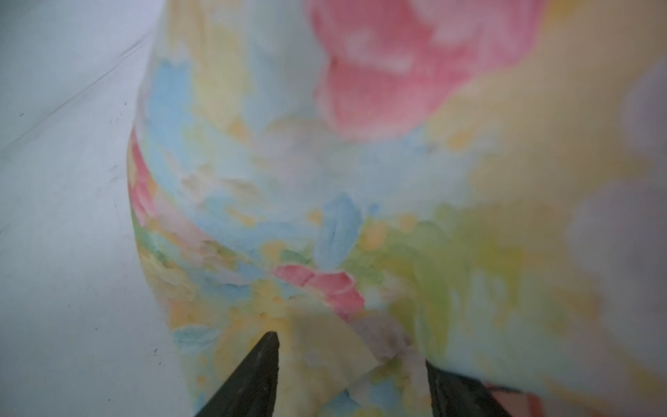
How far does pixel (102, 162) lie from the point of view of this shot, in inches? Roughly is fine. Pixel (102, 162) sits about 6 in away.
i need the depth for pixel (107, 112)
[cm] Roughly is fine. It's roughly 16 cm from the lens.
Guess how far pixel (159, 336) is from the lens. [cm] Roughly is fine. It's roughly 13 cm from the lens.
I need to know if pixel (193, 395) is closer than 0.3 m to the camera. Yep
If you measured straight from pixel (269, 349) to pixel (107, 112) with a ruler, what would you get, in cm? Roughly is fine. Estimated: 19 cm.
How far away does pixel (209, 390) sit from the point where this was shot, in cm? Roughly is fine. 12 cm or so.
